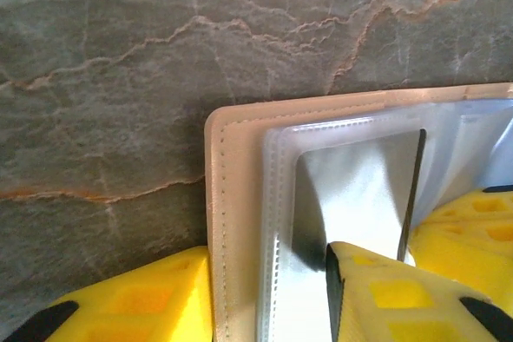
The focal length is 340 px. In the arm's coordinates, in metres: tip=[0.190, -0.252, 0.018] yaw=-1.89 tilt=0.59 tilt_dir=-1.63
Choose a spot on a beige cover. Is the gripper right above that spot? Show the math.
Beige cover: at (236, 128)
Spot straight below the gripper: (273, 256)
Offset right in the image ~ -0.007 m
Offset up in the image ~ 0.038 m
Image right, in the arm's axes = (cos(yaw), sin(yaw)) = (cos(-1.89), sin(-1.89)) = (-0.314, -0.949)
Image up, in the arm's axes = (-sin(yaw), cos(yaw)) = (0.949, -0.314)
Move = offset right * image right + offset up * image up = -0.007 * (-0.314, -0.949) + 0.038 * (0.949, -0.314) = (0.038, -0.005) m
Target = tip + move = (0.190, -0.252) + (0.038, -0.005) = (0.228, -0.257) m
Distance to move = sqrt(0.038**2 + (-0.005)**2) = 0.038 m
Lined up (within 0.02 m)? 0.038 >= 0.02, so no
